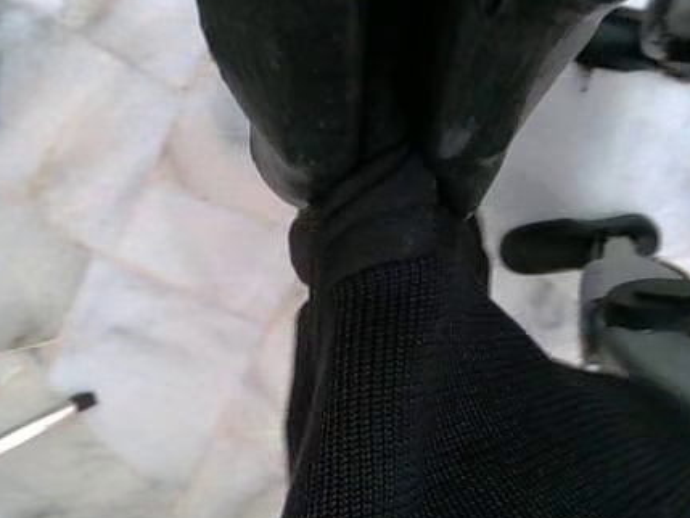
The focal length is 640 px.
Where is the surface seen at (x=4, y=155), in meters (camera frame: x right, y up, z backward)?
(-0.477, 0.145, -0.880)

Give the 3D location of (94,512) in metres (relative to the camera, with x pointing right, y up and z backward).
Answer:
(-0.407, -0.411, -1.015)

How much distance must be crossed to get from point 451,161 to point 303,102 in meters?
0.021

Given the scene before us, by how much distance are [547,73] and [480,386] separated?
39mm

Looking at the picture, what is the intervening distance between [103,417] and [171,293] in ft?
0.780

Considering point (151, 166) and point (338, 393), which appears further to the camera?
point (151, 166)

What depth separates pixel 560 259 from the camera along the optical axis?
753 mm

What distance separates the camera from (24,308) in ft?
3.057

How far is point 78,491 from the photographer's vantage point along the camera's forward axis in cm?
100.6

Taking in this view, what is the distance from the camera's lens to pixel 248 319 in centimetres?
90.6

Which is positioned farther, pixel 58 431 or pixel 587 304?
pixel 58 431

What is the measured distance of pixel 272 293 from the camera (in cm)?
89.5

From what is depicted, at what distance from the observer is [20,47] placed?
837 millimetres

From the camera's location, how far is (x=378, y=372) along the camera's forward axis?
0.252ft

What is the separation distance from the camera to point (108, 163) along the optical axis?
861 millimetres

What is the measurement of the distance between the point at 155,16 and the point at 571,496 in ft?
2.764

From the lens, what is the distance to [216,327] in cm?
91.2

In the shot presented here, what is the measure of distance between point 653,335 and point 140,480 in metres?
0.833

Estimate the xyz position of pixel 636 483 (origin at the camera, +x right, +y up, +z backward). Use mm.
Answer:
(37, -29, -82)

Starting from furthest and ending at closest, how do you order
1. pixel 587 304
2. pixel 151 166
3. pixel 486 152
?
pixel 151 166
pixel 587 304
pixel 486 152

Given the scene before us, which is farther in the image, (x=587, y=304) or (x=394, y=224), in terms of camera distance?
(x=587, y=304)

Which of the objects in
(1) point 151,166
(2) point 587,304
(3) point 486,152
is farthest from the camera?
(1) point 151,166

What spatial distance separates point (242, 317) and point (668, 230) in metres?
0.558
